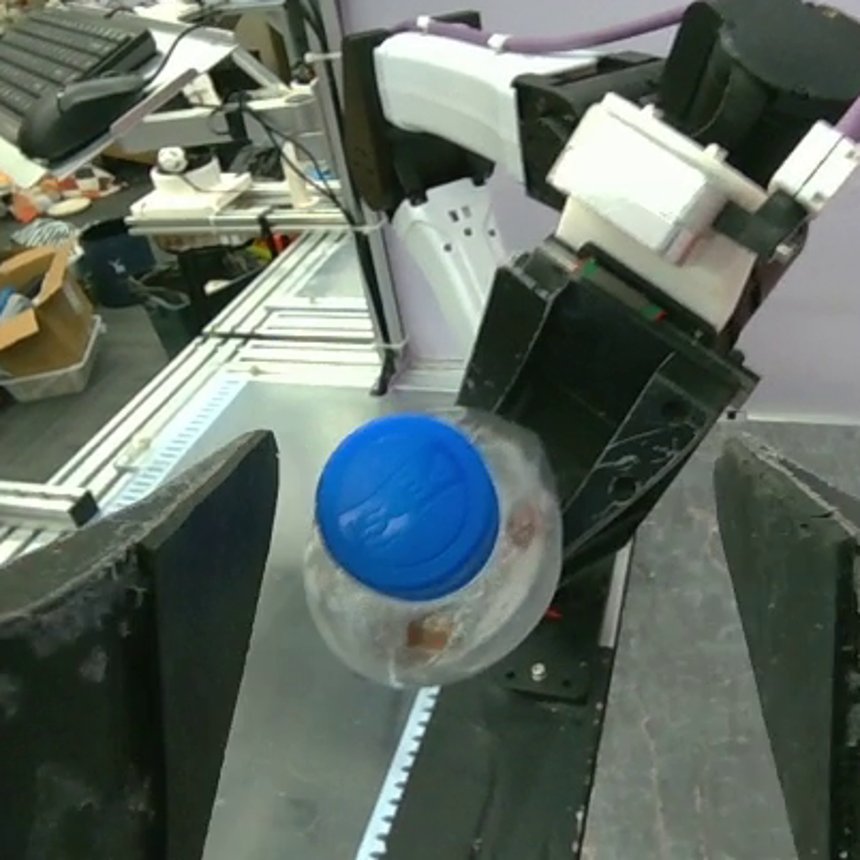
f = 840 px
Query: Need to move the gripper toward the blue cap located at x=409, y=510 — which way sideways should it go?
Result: left
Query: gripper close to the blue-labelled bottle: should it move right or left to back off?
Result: right
